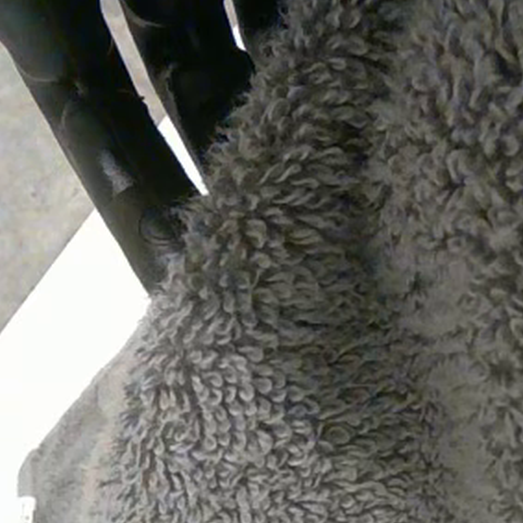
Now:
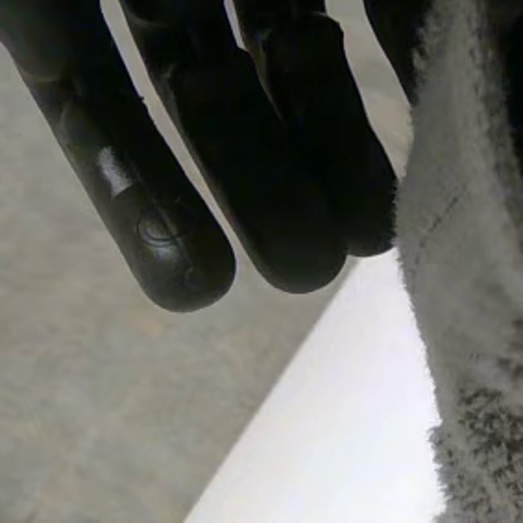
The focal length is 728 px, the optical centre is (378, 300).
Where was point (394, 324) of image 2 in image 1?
[111, 278]
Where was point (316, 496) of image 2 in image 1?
out of view
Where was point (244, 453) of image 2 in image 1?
out of view
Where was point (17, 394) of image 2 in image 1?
out of view
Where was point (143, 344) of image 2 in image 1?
out of view
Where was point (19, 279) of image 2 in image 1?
out of view
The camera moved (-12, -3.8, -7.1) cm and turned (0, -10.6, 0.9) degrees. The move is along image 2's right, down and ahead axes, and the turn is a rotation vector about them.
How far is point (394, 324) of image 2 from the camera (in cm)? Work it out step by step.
Same point in image 1: (111, 278)
Lens distortion: small
Without the rotation = (111, 278) rotated by (0, 10.6, -0.9) degrees = (255, 282)
Shift in x = 255 - 394 = -139 px
Pixels from centre = 255 - 378 = -123 px
Depth = (focal length * move right - pixels from centre * move ahead) / shift = (728 * (-12) - (-123) * (-7.1)) / (-139) = (-8736 - 873.3) / (-139) = -9609.3 / (-139) = 69.1 cm
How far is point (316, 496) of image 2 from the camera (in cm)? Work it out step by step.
Same point in image 1: out of view, so can't triangulate
Depth by eye ~ 62.1 cm
